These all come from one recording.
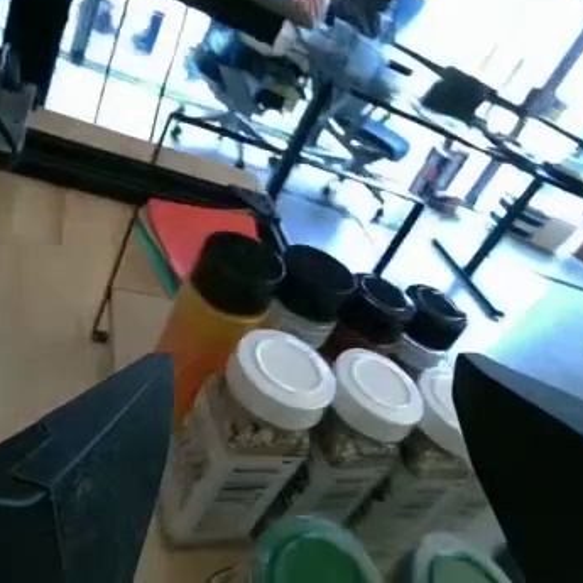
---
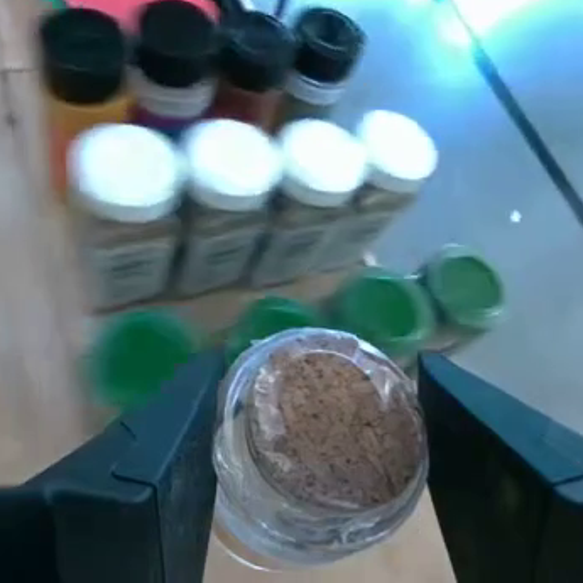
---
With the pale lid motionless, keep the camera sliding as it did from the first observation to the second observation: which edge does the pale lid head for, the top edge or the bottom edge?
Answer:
the top edge
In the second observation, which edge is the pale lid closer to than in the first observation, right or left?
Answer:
left
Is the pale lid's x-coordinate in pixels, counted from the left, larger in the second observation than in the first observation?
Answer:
no
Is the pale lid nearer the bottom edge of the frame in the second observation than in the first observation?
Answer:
no
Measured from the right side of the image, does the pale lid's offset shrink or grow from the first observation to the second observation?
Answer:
grow
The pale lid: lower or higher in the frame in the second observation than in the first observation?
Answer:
higher
